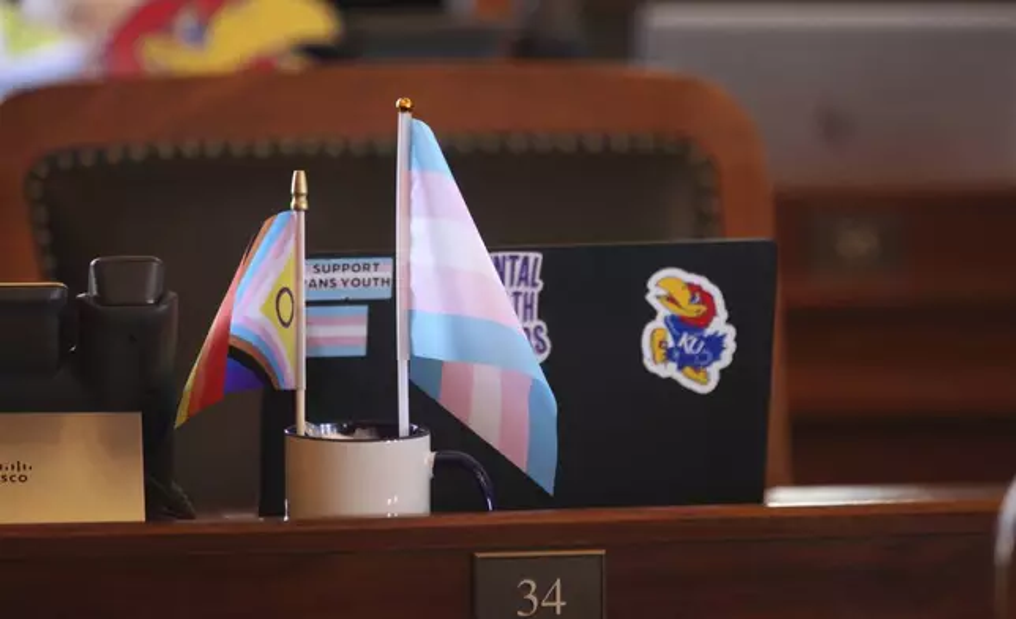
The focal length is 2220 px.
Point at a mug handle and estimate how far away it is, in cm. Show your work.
Pixel: (472, 468)
Edge pixels: (437, 452), (494, 507)
Apparent size = sqrt((494 - 437)^2 + (507 - 452)^2) = 79 px
True size: about 4.5 cm
Distance from the camera = focal length * true size / apparent size = 2220 * 4.5 / 79 = 126.5 cm
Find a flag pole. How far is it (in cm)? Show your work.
Pixel: (401, 259)
Edge pixels: (401, 98), (401, 433)
Apparent size = 433 - 98 = 335 px
True size: about 19.0 cm
Distance from the camera = focal length * true size / apparent size = 2220 * 19.0 / 335 = 125.9 cm
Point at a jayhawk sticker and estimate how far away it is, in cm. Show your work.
Pixel: (687, 330)
Edge pixels: (676, 269), (699, 392)
Apparent size = sqrt((699 - 676)^2 + (392 - 269)^2) = 125 px
True size: about 7.4 cm
Distance from the camera = focal length * true size / apparent size = 2220 * 7.4 / 125 = 131.4 cm
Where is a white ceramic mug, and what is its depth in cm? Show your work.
Pixel: (366, 471)
Edge pixels: (286, 471), (485, 471)
Apparent size = 485 - 286 = 199 px
True size: about 11.0 cm
Distance from the camera = focal length * true size / apparent size = 2220 * 11.0 / 199 = 122.7 cm
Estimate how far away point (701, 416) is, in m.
1.314
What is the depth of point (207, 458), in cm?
174.1
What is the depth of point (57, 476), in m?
1.243
